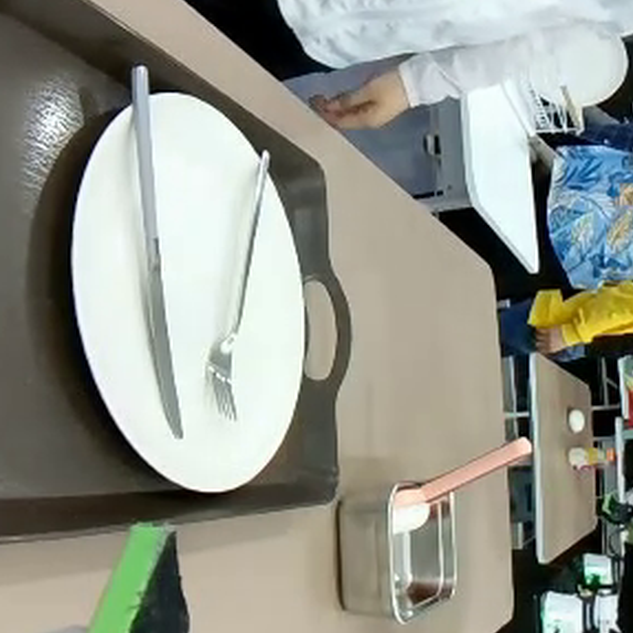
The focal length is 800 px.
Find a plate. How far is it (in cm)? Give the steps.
Location: (206, 162)
Edges: (155, 95), (221, 491)
Size in the image = sqrt((221 - 155)^2 + (491 - 95)^2) = 401 px
True size: about 25.1 cm
Depth = focal length * true size / size in the image = 800 * 25.1 / 401 = 50.1 cm
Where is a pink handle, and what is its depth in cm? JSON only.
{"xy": [402, 499], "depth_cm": 69.7}
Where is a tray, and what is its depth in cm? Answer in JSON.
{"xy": [34, 462], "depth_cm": 37.4}
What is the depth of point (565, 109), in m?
1.992
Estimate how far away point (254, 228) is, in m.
0.569
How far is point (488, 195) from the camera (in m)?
1.424
